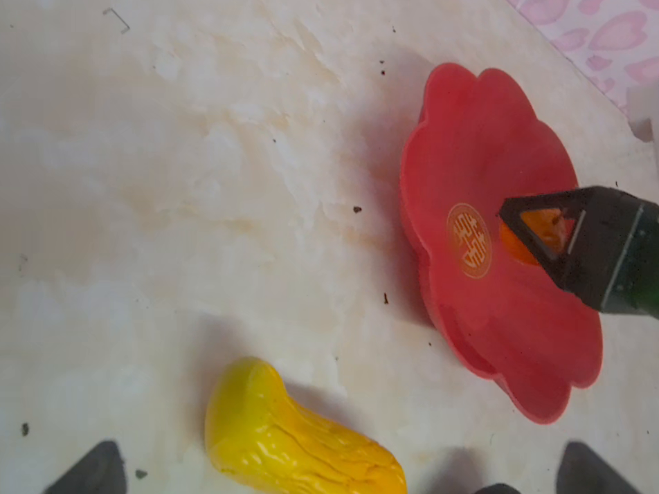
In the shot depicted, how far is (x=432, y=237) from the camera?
0.358 meters

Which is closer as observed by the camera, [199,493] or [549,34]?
[199,493]

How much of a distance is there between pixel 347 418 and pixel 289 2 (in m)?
0.262

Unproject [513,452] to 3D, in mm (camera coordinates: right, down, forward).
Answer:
(142, 146, 369)

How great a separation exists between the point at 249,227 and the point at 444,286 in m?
0.166

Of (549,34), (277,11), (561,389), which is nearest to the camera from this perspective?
(277,11)

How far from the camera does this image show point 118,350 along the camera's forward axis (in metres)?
0.214

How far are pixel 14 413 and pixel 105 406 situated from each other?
33 millimetres

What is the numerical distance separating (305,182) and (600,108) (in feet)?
1.864

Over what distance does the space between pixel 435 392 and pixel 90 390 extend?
8.60 inches

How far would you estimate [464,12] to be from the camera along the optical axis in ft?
1.533

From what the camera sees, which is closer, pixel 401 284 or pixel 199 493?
pixel 199 493

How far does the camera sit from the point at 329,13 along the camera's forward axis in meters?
0.341

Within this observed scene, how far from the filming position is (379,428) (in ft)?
0.970

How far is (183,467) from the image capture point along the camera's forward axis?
0.730 feet

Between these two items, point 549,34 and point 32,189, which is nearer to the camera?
point 32,189

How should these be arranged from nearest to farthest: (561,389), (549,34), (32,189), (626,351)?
(32,189) < (561,389) < (626,351) < (549,34)

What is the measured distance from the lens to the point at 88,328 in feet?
0.682

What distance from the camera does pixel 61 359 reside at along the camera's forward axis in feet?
0.655

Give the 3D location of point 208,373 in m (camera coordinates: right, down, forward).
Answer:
(-0.059, 0.057, 0.237)

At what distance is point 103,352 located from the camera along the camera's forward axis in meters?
0.210

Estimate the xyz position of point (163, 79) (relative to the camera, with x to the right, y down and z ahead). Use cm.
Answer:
(-9.1, -8.6, 24.9)

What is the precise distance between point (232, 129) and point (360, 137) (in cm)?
10.3
